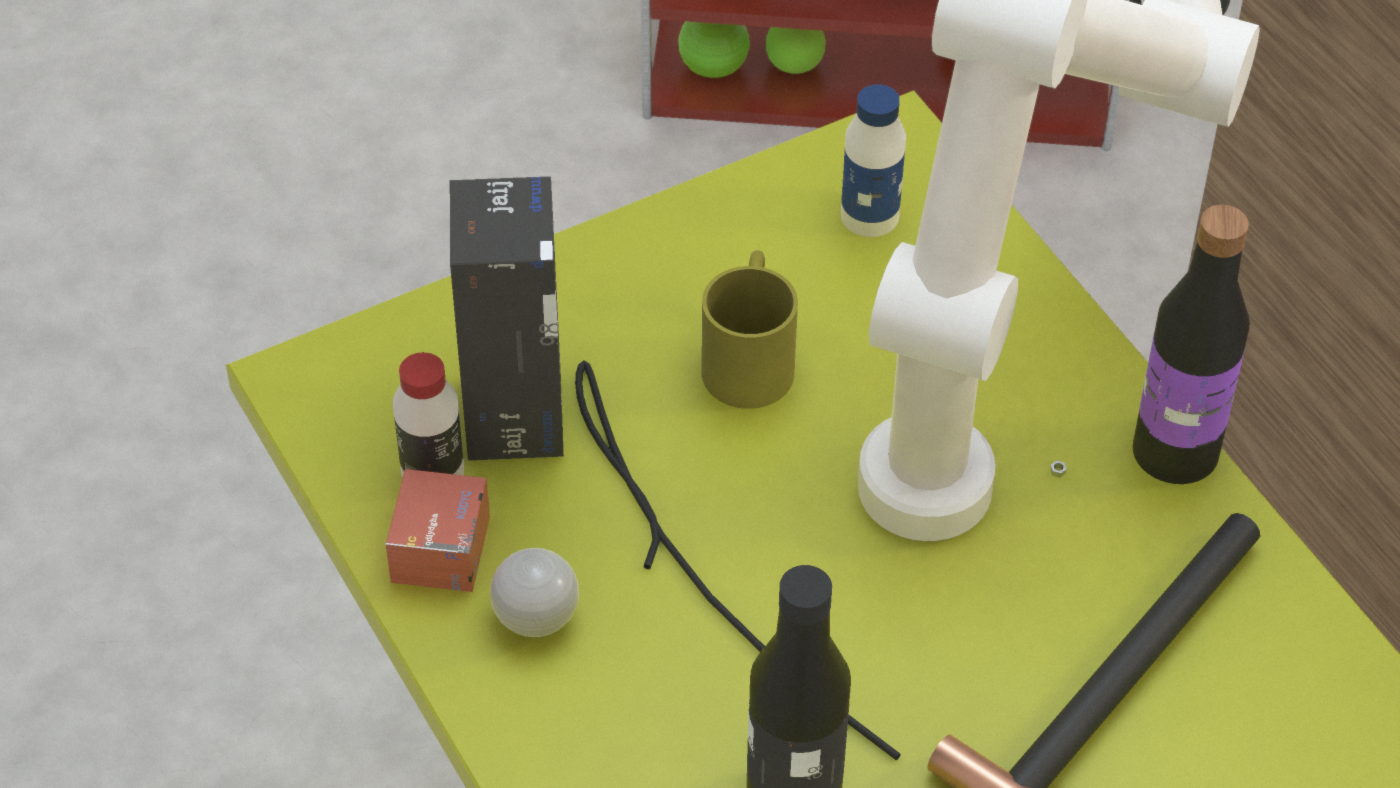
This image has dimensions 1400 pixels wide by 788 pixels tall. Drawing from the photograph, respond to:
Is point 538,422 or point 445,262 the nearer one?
point 538,422

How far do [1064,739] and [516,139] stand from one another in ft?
5.422

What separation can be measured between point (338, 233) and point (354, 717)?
650mm

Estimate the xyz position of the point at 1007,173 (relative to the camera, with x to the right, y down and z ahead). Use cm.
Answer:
(18.8, -13.5, 174.8)

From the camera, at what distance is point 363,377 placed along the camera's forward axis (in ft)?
6.629

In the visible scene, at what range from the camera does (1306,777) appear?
5.948ft

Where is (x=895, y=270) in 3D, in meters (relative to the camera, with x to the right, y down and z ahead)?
(0.123, -0.077, 1.792)

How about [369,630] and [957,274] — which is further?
[369,630]

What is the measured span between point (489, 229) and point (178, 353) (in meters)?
1.333

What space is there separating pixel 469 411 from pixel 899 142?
1.226 feet

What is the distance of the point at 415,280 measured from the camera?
316.8 centimetres

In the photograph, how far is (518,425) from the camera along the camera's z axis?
194.6 cm

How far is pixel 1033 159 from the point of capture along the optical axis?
129.64 inches

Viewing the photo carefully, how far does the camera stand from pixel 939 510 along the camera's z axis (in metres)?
1.905

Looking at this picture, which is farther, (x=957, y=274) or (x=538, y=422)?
(x=538, y=422)

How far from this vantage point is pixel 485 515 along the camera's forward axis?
6.300ft

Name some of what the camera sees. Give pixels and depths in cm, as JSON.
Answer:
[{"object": "bottle", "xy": [873, 164], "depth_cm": 205.1}]

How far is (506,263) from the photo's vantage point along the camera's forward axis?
1.820m
